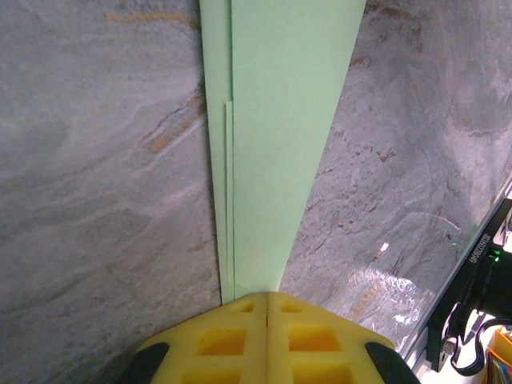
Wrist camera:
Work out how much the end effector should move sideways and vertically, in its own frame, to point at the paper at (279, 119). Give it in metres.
right: 0.003 / up: 0.054
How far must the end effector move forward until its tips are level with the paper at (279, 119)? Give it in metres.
0.010
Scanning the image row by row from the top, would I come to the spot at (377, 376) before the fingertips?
no
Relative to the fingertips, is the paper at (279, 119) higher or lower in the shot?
higher
